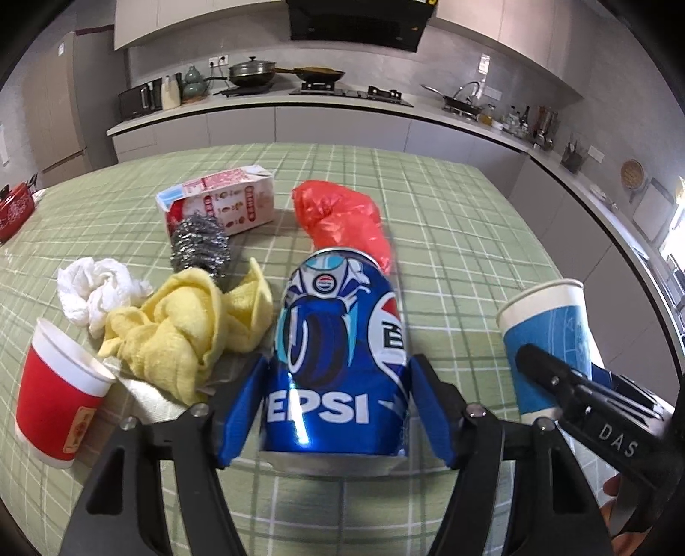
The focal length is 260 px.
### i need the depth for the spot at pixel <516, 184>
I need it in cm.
135.7 centimetres

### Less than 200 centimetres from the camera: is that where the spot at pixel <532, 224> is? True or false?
true

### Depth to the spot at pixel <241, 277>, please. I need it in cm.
19.8 centimetres

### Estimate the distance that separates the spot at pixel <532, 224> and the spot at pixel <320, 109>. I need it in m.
1.433 metres

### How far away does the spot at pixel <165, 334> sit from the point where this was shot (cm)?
12.0 centimetres

